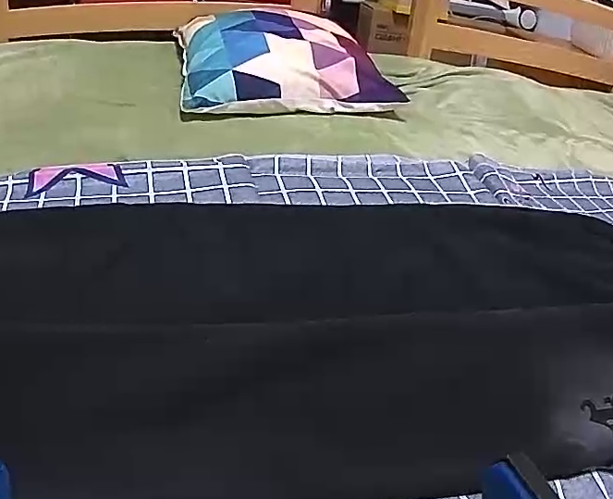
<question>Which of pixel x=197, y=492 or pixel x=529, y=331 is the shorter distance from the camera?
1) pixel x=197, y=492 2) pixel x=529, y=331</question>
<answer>1</answer>
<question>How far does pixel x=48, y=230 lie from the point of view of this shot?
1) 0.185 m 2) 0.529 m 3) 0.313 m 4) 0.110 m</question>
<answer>2</answer>
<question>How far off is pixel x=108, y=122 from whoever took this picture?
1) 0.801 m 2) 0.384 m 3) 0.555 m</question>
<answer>1</answer>
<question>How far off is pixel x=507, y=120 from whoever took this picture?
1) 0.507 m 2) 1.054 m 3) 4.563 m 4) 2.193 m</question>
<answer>2</answer>
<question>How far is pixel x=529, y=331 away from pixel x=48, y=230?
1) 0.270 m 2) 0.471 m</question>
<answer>2</answer>
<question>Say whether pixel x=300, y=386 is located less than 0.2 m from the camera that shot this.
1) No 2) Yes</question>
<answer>1</answer>
